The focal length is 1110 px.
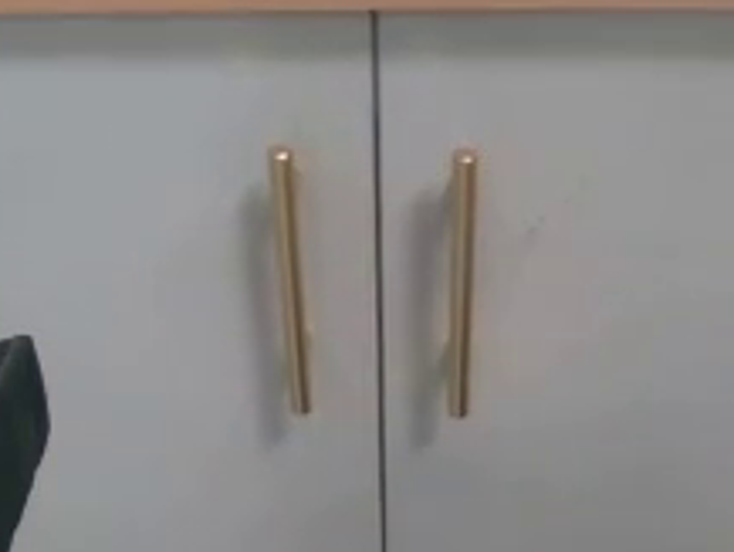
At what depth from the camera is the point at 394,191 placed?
53.4cm

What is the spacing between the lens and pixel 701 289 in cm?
55.8

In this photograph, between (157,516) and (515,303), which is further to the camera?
(157,516)

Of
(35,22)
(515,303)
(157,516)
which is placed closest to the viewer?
(35,22)

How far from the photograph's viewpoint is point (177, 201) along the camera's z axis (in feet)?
1.781

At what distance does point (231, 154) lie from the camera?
0.528 metres

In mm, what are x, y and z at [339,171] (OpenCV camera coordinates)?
(-11, -48, 530)

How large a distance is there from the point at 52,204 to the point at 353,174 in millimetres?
148

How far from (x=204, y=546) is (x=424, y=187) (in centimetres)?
28.5

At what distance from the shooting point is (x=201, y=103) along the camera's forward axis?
1.686 ft

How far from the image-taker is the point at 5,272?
0.570 meters

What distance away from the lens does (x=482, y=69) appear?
19.62 inches

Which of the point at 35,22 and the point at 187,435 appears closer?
the point at 35,22

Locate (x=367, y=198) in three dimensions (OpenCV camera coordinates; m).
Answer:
(0.002, -0.036, 0.537)

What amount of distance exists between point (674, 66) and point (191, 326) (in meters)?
0.270

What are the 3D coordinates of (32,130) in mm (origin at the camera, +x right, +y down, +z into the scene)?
(-153, -66, 524)

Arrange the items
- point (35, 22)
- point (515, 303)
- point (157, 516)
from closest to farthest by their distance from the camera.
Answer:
point (35, 22)
point (515, 303)
point (157, 516)

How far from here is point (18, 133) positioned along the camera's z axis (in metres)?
0.526

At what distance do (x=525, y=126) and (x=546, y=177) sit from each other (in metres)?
0.028

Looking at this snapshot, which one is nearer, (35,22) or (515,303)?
(35,22)

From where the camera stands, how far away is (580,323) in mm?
573

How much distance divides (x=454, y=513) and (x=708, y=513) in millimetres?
152

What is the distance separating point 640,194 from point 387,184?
120mm
